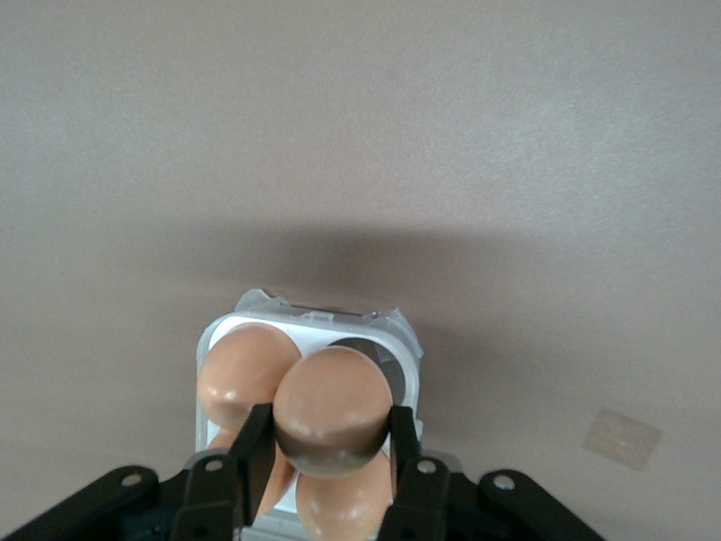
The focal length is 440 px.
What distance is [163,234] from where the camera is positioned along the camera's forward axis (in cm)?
23.4

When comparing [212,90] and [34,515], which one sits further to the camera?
[34,515]

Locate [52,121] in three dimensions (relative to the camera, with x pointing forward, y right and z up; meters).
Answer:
(0.238, -0.171, 0.083)

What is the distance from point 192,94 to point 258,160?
4.9 cm

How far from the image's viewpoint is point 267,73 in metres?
0.21

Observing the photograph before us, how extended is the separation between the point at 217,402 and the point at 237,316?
3.8 centimetres

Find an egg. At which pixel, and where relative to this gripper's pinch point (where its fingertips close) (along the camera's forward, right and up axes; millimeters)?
(332, 400), offset (-20, 1, 18)

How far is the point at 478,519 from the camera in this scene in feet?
0.34

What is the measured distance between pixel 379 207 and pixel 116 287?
156 mm

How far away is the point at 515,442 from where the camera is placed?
214 mm

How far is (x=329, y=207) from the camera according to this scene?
0.21 m

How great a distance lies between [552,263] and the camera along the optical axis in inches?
7.82

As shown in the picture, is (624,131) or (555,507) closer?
(555,507)

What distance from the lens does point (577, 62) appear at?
0.18 m

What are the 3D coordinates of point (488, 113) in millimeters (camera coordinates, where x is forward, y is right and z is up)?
(195, 56, 71)

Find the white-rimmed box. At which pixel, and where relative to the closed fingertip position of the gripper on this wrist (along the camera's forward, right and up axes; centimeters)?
(224, 329), offset (2.5, -4.9, 3.5)

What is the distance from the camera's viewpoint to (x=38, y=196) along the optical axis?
246 millimetres

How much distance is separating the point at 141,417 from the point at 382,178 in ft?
0.64
